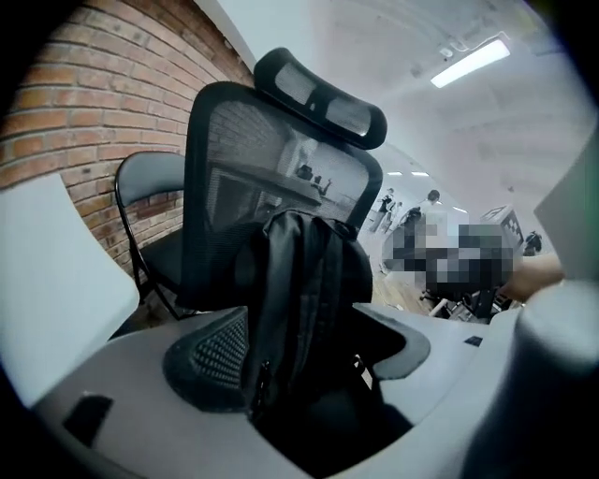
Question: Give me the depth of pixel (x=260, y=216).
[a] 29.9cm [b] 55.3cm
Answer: a

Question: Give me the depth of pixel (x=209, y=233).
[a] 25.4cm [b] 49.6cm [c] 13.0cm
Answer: a

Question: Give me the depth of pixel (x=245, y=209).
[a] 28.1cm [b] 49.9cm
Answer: a

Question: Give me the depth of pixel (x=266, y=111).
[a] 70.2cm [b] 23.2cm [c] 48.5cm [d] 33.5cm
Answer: b

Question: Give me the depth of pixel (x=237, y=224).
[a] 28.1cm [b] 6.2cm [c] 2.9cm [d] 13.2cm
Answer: a

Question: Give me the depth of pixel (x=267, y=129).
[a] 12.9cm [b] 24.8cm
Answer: b

